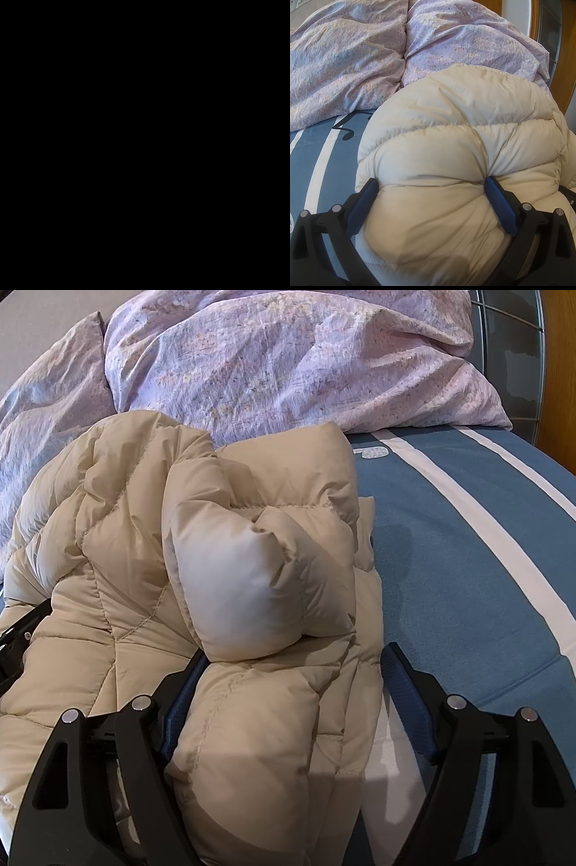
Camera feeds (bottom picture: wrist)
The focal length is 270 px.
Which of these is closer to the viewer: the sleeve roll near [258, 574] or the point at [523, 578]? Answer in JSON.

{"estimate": "sleeve roll near [258, 574]"}

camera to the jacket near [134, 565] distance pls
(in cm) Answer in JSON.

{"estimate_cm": 9.4}

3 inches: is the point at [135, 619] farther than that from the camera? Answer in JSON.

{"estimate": true}

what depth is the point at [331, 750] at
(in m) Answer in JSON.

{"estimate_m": 0.076}

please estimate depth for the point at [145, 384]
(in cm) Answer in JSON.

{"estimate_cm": 25.2}

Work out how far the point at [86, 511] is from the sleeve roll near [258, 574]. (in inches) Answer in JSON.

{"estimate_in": 3.6}

